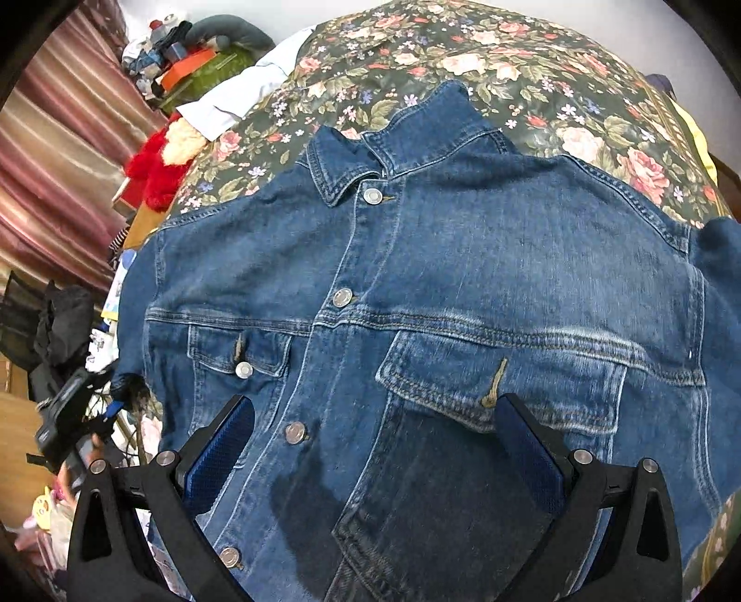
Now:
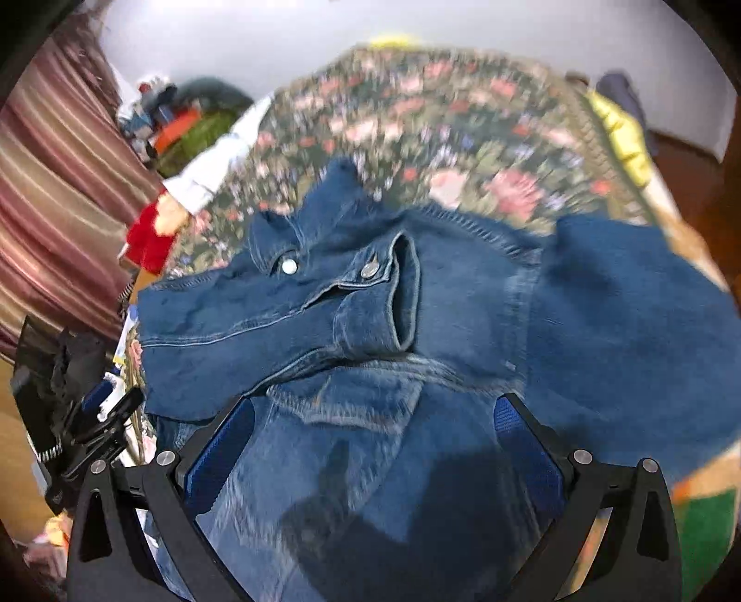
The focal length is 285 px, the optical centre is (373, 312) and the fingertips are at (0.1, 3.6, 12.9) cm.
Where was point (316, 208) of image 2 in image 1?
[418, 128]
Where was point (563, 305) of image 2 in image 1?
[725, 302]
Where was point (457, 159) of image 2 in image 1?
[585, 121]
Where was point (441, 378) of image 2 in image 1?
[643, 364]
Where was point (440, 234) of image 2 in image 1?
[600, 196]
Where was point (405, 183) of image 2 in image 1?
[533, 129]
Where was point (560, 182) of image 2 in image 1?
[680, 177]
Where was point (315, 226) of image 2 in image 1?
[418, 149]
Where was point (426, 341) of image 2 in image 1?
[619, 320]
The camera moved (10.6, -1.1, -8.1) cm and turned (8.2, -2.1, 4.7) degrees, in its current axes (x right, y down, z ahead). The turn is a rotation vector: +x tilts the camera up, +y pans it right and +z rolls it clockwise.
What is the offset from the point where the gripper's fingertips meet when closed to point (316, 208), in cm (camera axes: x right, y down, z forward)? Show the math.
In image 1: (418, 128)
Lens distortion: too large to triangulate
Depth ≈ 32.1 cm
Right of the camera ≈ -6.9 cm
Down from the camera ≈ -12.5 cm
Offset = (right, down, depth) − fingertips = (-6.9, -12.5, 32.1) − (0.1, 3.6, 12.9) = (-7.0, -16.1, 19.2) cm
Between the fingers? no
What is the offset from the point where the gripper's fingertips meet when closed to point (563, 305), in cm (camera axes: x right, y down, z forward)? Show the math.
In image 1: (725, 302)
Lens distortion: too large to triangulate
Depth ≈ 13.8 cm
Right of the camera ≈ 11.0 cm
Down from the camera ≈ -0.4 cm
Offset = (right, down, depth) − fingertips = (11.0, -0.4, 13.8) − (0.1, 3.6, 12.9) = (10.9, -4.0, 0.9) cm
Between the fingers? no
